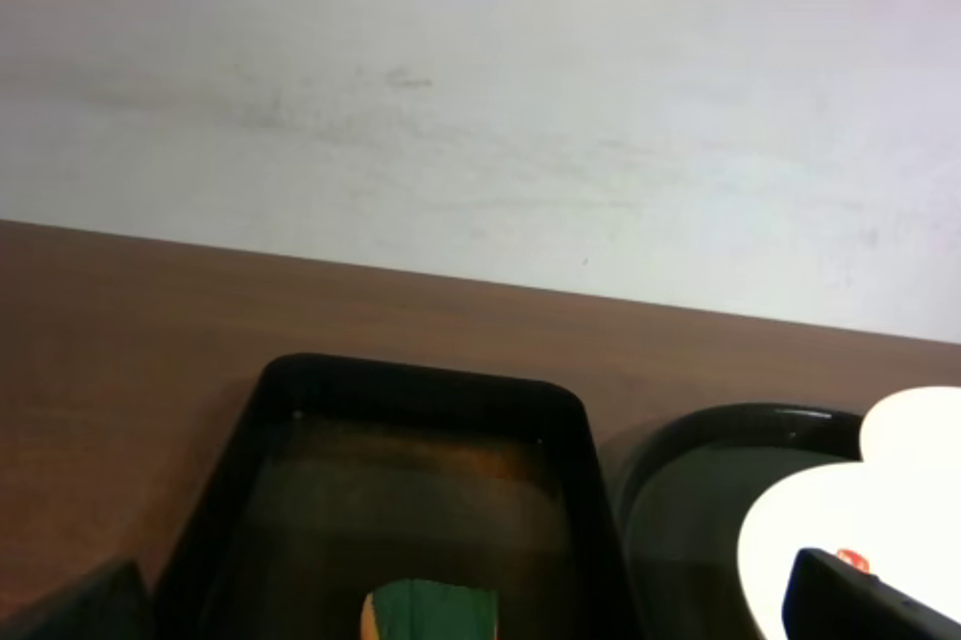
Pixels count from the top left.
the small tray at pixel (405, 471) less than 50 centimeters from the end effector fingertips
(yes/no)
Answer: Yes
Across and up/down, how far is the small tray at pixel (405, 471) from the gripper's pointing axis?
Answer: Left by 3.7 centimeters, down by 14.5 centimeters
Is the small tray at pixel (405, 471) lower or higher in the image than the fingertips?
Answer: Higher
